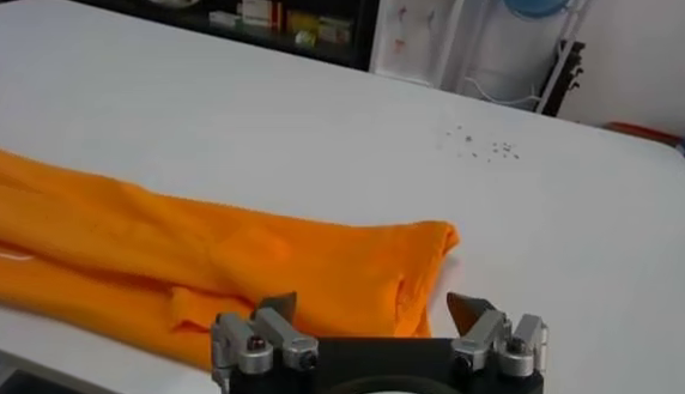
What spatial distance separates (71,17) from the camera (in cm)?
72.9

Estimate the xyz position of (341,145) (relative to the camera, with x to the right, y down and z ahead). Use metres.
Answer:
(0.000, -0.065, 0.500)

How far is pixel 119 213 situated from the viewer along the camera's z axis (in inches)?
13.78

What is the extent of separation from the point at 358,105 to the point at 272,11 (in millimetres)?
1489

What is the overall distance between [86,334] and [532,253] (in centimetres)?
38.6

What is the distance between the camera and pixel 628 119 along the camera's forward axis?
177.7 centimetres

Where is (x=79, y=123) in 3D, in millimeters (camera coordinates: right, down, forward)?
(-309, -86, 469)

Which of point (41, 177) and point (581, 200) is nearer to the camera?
point (41, 177)

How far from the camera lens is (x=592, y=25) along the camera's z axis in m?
1.606

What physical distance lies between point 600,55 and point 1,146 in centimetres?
200.0

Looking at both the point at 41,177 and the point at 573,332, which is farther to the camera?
the point at 41,177

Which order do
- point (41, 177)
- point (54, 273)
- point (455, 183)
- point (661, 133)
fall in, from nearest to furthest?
1. point (54, 273)
2. point (41, 177)
3. point (455, 183)
4. point (661, 133)

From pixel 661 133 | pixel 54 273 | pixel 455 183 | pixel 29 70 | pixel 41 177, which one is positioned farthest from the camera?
pixel 661 133

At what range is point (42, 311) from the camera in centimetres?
27.8

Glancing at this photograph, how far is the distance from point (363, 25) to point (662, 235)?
1557mm

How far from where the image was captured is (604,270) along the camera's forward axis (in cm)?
37.7

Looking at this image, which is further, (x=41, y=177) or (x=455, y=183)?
(x=455, y=183)

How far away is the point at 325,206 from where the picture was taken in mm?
404

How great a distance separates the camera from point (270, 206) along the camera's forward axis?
1.293 ft

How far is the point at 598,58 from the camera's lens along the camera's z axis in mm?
1667

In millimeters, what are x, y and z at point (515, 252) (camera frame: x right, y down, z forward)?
(173, 55, 383)

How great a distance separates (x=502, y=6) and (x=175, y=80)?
1510 millimetres

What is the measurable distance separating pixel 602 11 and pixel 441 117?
1.474 metres
